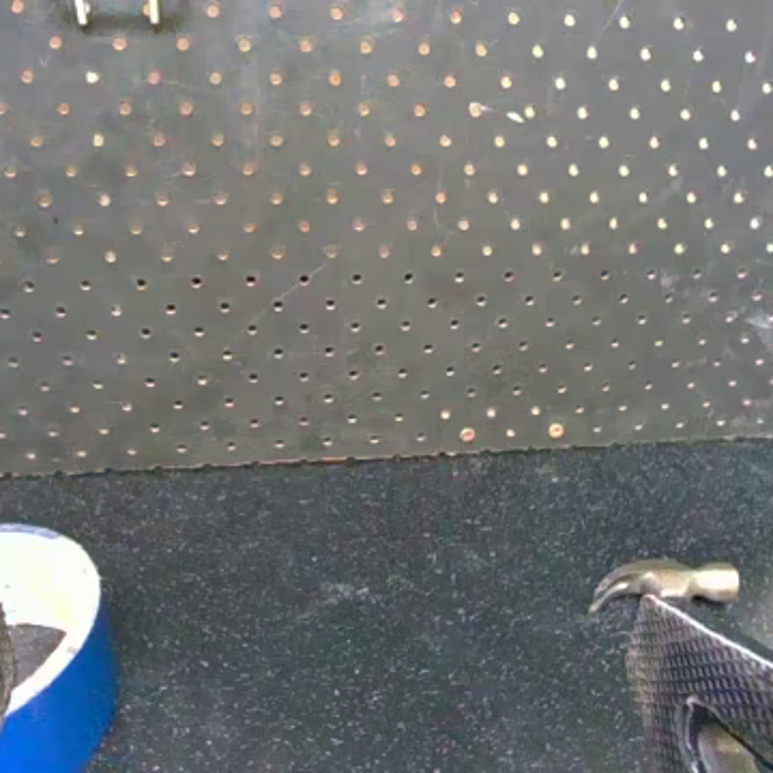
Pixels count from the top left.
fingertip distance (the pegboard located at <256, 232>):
25 centimetres
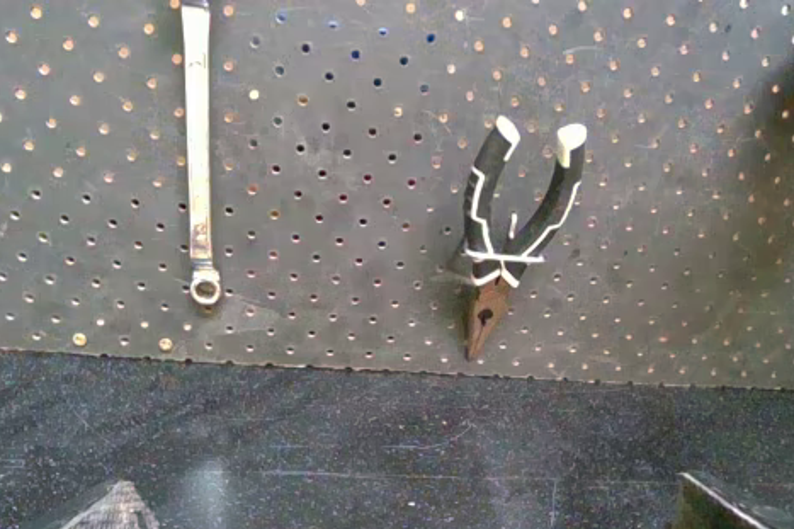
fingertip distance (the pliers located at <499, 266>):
24 centimetres
